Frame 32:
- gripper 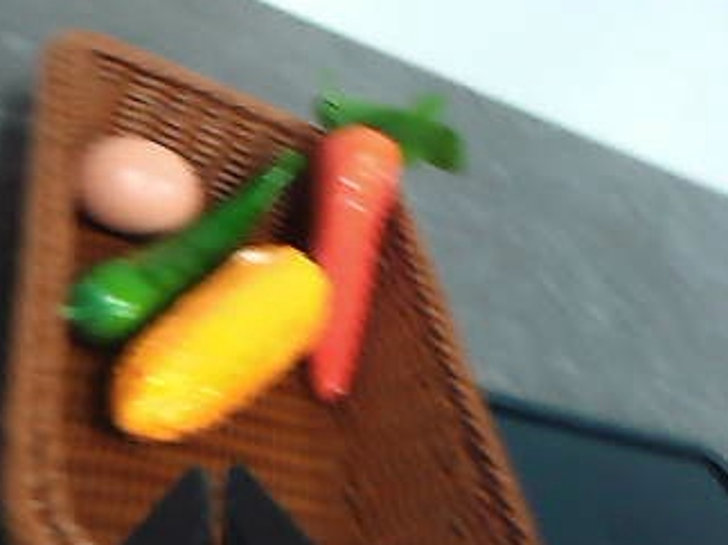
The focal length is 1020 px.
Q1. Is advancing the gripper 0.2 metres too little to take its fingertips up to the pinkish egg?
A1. yes

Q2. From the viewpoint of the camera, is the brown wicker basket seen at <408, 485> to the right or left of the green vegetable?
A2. right

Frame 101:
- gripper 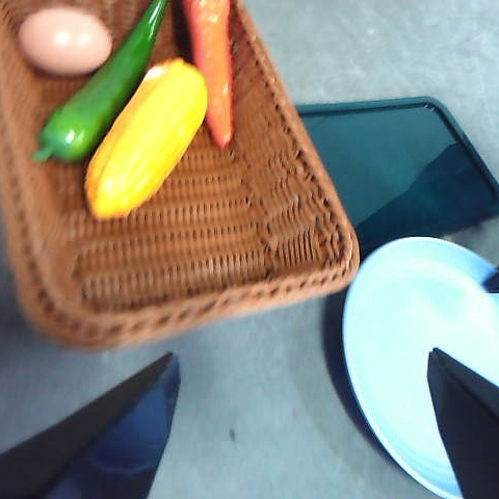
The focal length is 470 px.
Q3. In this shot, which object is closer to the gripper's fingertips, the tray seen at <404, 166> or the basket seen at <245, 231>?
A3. the basket

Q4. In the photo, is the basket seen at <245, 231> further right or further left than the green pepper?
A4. right

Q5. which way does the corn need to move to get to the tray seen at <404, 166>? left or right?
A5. right

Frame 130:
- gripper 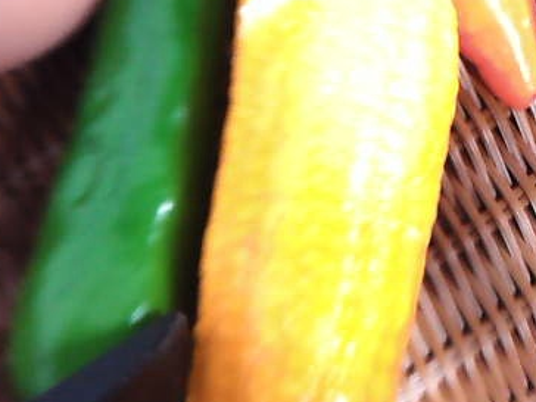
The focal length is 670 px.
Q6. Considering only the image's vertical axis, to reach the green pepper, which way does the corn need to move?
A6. up

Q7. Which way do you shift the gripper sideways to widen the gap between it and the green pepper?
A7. right

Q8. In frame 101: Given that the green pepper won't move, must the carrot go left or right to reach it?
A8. left

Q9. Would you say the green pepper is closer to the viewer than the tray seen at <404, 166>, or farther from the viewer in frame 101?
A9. closer

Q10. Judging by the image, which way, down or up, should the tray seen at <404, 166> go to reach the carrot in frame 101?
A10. up

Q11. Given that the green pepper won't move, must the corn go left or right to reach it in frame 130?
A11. left

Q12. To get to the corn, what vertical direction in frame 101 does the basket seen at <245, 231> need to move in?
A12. up

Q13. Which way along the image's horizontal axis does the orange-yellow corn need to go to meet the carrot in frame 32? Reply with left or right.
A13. right

